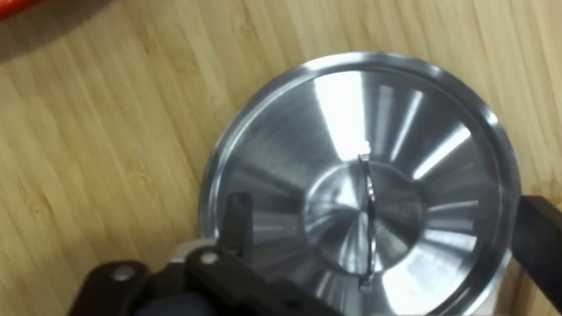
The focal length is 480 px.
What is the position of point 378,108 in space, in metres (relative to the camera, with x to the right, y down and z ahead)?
(0.036, -0.018, 0.176)

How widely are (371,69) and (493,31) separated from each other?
0.158 ft

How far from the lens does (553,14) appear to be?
0.570 feet

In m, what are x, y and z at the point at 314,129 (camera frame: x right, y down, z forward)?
(0.012, -0.010, 0.177)

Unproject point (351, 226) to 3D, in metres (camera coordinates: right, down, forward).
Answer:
(0.027, 0.026, 0.184)

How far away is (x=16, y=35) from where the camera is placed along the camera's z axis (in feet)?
0.569

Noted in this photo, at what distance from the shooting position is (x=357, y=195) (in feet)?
0.598

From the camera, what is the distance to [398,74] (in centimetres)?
17.3

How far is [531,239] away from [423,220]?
1.71 inches

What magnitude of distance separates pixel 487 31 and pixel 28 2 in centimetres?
15.6

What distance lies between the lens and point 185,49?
0.175 m

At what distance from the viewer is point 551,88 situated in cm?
18.0

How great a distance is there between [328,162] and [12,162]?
11.7 centimetres

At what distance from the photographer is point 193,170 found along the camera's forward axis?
185 millimetres

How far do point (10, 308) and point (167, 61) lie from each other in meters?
0.116

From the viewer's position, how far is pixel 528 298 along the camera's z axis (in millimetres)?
189

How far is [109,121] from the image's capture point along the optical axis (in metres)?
0.180

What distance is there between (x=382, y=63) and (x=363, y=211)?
0.056 metres
